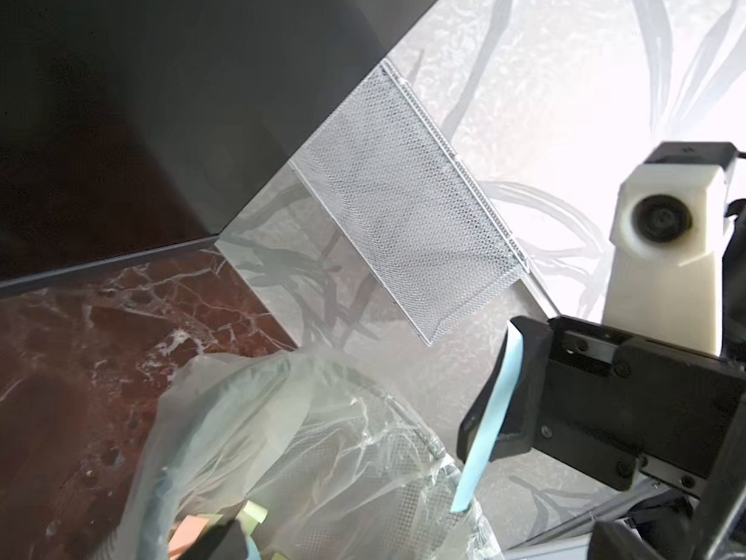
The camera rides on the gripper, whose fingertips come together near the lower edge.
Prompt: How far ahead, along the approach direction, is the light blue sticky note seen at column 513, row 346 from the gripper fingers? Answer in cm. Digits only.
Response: 9.8

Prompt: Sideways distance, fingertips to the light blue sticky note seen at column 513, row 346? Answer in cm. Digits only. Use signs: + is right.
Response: 4.5

